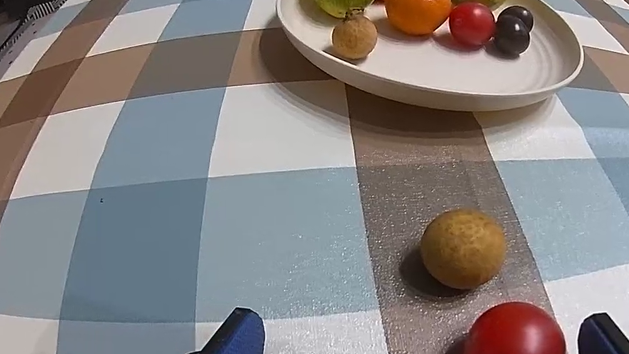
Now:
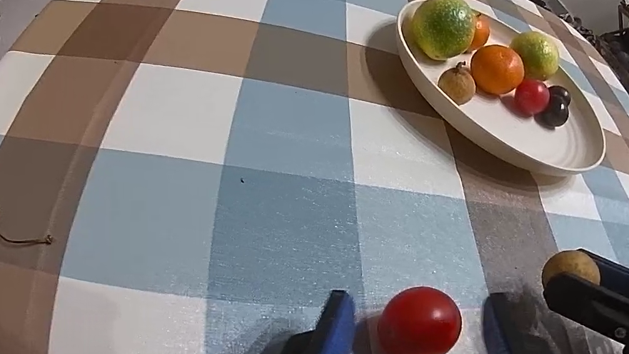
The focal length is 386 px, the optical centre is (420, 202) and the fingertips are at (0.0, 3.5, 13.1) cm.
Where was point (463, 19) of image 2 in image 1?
out of view
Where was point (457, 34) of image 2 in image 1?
out of view
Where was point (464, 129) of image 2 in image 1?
[360, 83]
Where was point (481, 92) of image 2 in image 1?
[405, 37]
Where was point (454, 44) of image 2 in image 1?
out of view
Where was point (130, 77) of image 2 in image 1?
[39, 131]
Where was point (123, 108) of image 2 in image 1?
[29, 160]
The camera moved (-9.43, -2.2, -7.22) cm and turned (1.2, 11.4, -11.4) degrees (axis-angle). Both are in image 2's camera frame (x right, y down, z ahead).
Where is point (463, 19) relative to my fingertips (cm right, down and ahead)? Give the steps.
In image 1: out of view, so can't triangulate
Estimated depth ≈ 30.0 cm
Right of the camera ≈ 3.7 cm
Down from the camera ≈ -15.6 cm
From the fingertips = (right, down, depth) − fingertips = (3.7, -15.6, 30.0) − (0.0, 3.5, 13.1) = (3.7, -19.1, 16.9) cm
Between the fingers? no
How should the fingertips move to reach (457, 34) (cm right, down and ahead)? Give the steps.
In image 1: out of view, so can't triangulate
Estimated depth ≈ 30.2 cm
Right of the camera ≈ 3.1 cm
Down from the camera ≈ -14.1 cm
From the fingertips = (right, down, depth) − fingertips = (3.1, -14.1, 30.2) − (0.0, 3.5, 13.1) = (3.1, -17.6, 17.1) cm
Between the fingers? no
